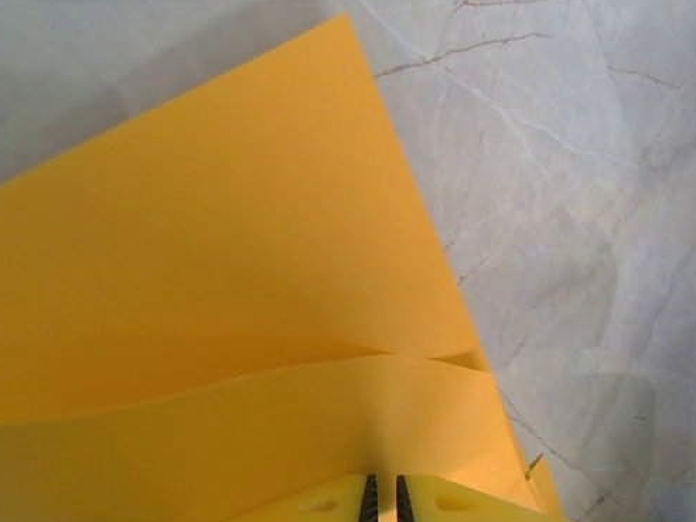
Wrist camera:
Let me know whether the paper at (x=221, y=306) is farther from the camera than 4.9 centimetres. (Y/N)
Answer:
Y.
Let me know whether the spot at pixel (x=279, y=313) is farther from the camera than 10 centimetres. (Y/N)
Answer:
N.
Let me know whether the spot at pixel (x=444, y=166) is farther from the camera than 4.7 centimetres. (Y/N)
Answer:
Y.
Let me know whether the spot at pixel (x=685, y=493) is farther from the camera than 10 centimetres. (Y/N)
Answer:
Y.
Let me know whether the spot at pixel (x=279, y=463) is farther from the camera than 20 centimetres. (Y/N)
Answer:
N.
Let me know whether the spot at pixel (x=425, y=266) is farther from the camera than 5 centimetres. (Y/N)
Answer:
Y.
